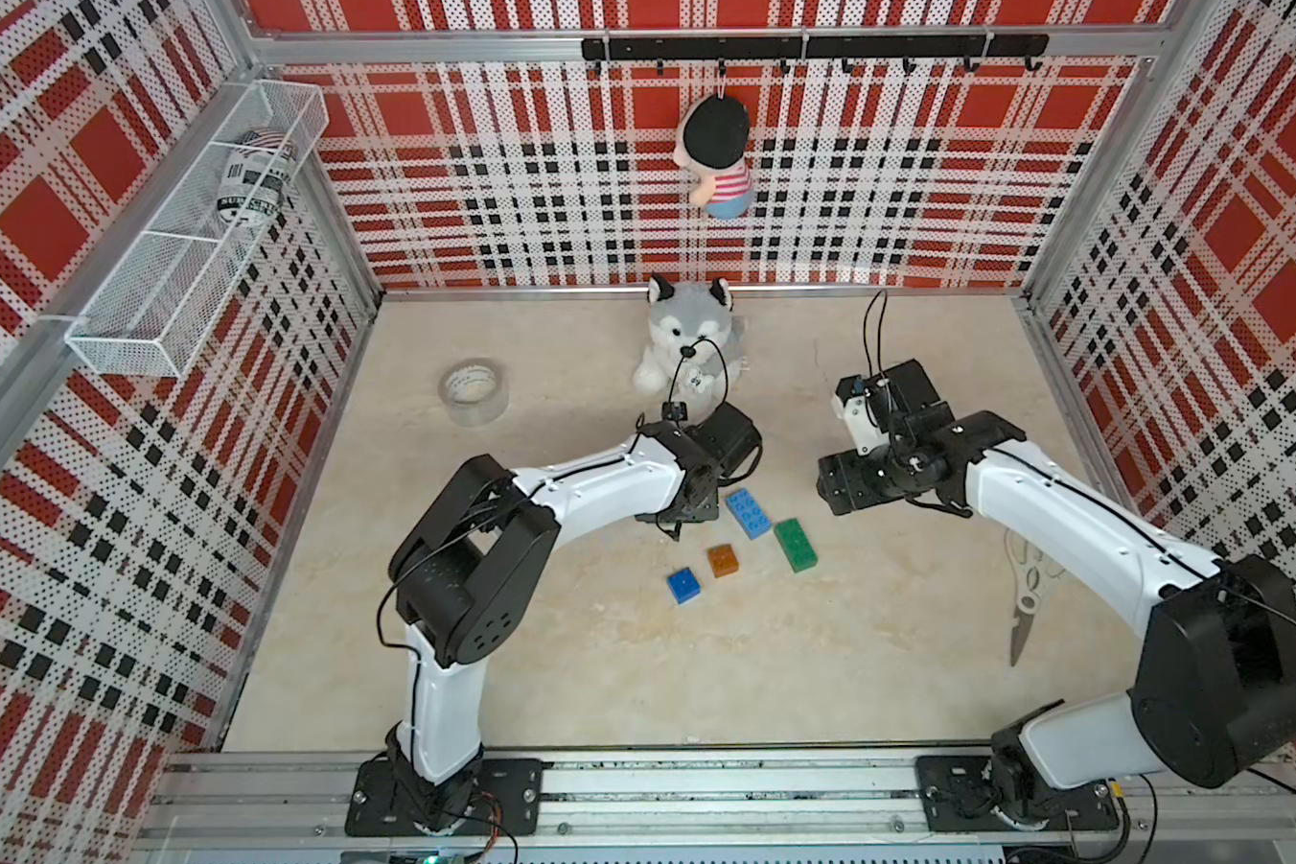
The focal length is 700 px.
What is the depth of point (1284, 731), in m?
0.44
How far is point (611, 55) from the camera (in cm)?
90.2
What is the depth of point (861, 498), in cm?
77.5
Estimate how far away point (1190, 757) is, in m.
0.45
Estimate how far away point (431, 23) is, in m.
0.91
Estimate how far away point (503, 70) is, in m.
0.96
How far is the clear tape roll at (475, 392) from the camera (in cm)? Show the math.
Edge pixels: (449, 366), (501, 418)
True size ≈ 11.7 cm
Size in the image = √((501 − 449)² + (418 − 366)²) = 74 px
Distance = focal length × true size / size in the image = 700 × 11.7 / 74 = 110.7 cm
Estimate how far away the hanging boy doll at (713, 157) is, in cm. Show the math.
Edge pixels: (713, 95), (713, 219)
True size ≈ 16.9 cm
Size in the image = 219 − 95 = 124 px
Distance = focal length × true size / size in the image = 700 × 16.9 / 124 = 95.4 cm
